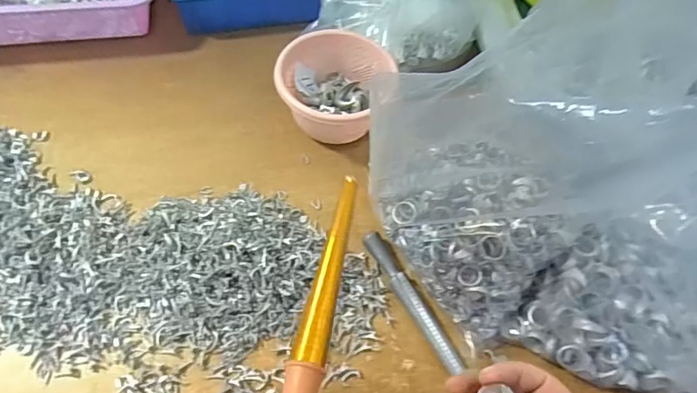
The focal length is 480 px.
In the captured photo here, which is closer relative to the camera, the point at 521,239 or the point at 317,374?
the point at 317,374

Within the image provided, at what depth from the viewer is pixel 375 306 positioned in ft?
1.748

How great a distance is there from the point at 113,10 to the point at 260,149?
32.1 cm

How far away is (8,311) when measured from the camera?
500 millimetres

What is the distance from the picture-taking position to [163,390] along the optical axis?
0.475 meters

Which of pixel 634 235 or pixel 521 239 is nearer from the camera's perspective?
pixel 521 239

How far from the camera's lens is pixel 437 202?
51.6 centimetres

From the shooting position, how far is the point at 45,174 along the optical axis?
58.2 centimetres

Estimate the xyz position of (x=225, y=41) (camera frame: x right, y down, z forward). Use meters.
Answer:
(-0.184, -0.233, 0.724)

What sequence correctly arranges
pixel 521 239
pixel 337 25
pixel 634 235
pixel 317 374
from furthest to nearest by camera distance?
pixel 337 25, pixel 634 235, pixel 521 239, pixel 317 374

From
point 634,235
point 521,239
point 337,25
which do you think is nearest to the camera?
point 521,239

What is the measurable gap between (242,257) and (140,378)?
0.152 m

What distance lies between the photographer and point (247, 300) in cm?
50.6

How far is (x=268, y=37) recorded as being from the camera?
72.7cm

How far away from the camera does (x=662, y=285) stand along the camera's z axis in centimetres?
52.5

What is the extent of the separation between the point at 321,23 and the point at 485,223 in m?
0.382

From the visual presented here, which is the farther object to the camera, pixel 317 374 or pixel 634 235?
pixel 634 235

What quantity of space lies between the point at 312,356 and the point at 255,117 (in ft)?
1.404

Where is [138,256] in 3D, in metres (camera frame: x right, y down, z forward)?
(-0.232, 0.066, 0.532)

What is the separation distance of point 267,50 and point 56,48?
29.4cm

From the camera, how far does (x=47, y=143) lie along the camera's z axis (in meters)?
0.608

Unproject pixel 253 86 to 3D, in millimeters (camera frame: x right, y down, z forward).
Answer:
(-136, -157, 691)

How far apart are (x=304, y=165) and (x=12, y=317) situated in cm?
35.8
